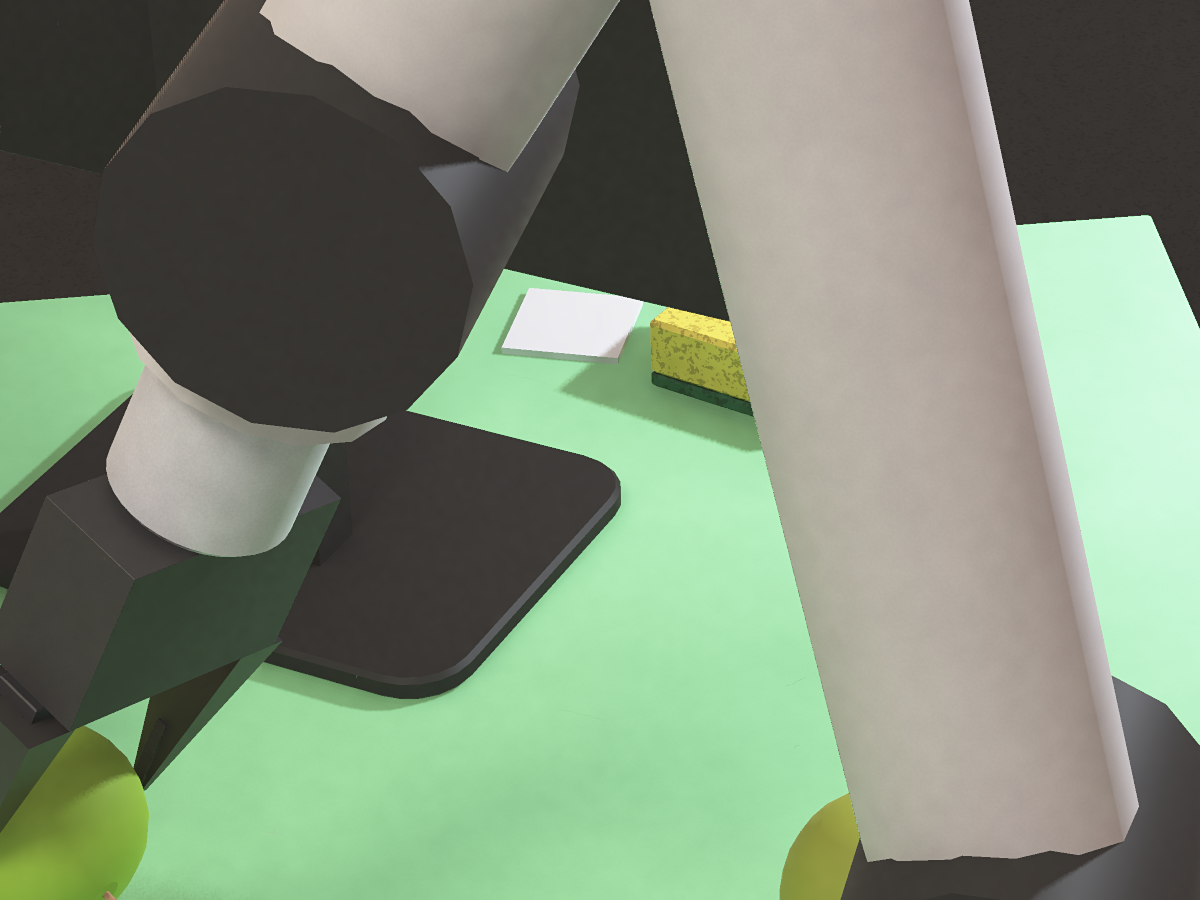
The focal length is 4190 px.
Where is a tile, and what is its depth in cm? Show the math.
Location: (572, 326)
Edge pixels: (514, 320), (631, 331)
Size in the image = √((631 - 514)² + (331 - 320)²) = 118 px
Real size ≈ 5.1 cm
Depth = focal length · real size / size in the image = 4190 · 5.1 / 118 = 181.1 cm
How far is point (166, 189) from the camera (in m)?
1.122
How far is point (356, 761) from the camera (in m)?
1.536
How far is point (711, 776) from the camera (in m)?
1.523
